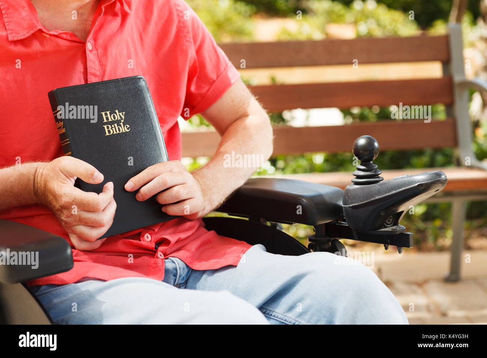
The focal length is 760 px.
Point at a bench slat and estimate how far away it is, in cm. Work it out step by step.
Position in the image: (340, 137)
Edge pixels: (184, 143), (454, 132)
Size in pixels = sqrt((454 - 184)^2 + (143 - 132)^2) = 270 px
Real size: about 71.3 cm
Depth = focal length * real size / size in pixels = 760 * 71.3 / 270 = 200.7 cm
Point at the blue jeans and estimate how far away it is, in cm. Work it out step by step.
Position in the image: (232, 294)
Edge pixels: (42, 300), (390, 291)
Size in pixels = sqrt((390 - 42)^2 + (300 - 291)^2) = 348 px
Real size: about 46.5 cm
Depth = focal length * real size / size in pixels = 760 * 46.5 / 348 = 101.6 cm
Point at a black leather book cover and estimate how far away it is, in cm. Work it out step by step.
Position in the image: (113, 142)
Edge pixels: (90, 83), (145, 225)
Size in pixels = sqrt((145 - 90)^2 + (225 - 83)^2) = 152 px
Real size: about 21.7 cm
Depth = focal length * real size / size in pixels = 760 * 21.7 / 152 = 108.5 cm
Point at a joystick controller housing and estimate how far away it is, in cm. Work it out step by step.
Position in the image: (381, 193)
Edge pixels: (344, 194), (445, 185)
Size in pixels = sqrt((445 - 344)^2 + (194 - 185)^2) = 101 px
Real size: about 14.4 cm
Depth = focal length * real size / size in pixels = 760 * 14.4 / 101 = 108.4 cm
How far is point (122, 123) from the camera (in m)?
1.09
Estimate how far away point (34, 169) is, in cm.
105.4
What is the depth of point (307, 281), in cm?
104.3
